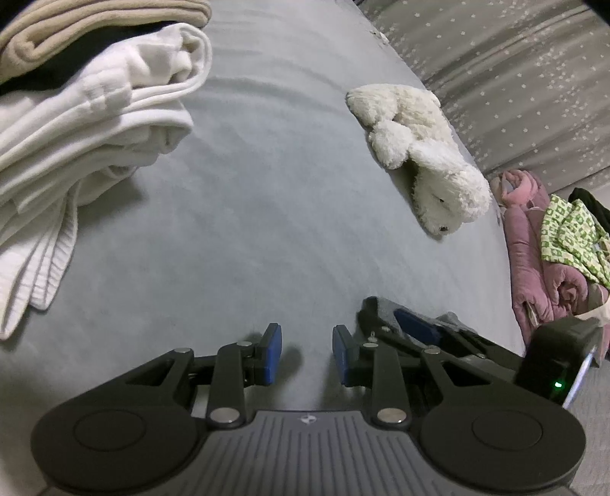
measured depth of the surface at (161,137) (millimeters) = 108
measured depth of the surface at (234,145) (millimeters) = 208
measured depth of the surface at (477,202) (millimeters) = 358
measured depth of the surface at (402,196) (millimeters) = 381
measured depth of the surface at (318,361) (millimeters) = 198
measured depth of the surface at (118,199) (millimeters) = 137
